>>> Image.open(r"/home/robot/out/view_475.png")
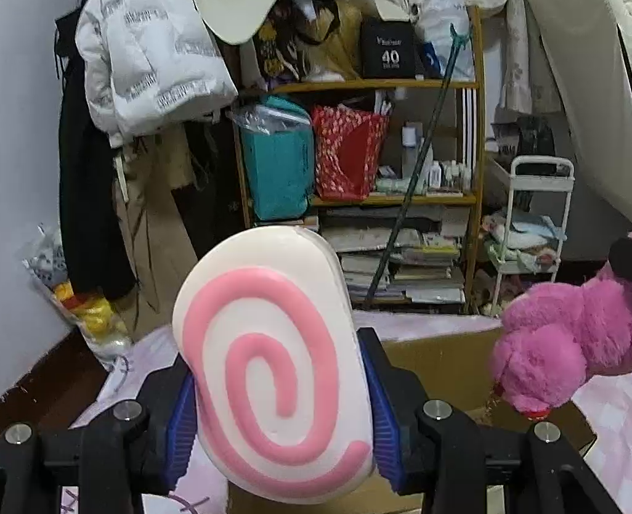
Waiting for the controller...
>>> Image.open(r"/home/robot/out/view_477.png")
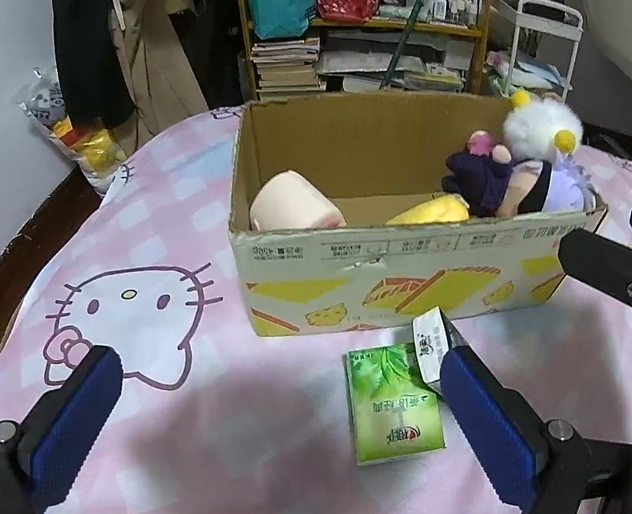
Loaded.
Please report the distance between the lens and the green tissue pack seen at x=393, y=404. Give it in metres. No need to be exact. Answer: 0.21
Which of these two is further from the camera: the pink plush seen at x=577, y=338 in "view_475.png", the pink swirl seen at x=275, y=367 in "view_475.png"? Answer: pink plush
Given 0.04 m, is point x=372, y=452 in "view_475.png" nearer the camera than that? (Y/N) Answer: N
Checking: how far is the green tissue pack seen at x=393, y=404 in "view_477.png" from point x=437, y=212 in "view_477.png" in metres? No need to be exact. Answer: 0.12
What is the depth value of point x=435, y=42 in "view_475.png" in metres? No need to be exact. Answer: 0.86
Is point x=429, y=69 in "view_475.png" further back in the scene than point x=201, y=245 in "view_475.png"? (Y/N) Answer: N
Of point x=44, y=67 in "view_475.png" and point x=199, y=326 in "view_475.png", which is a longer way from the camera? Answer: point x=44, y=67 in "view_475.png"
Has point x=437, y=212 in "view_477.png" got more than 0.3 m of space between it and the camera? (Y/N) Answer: N
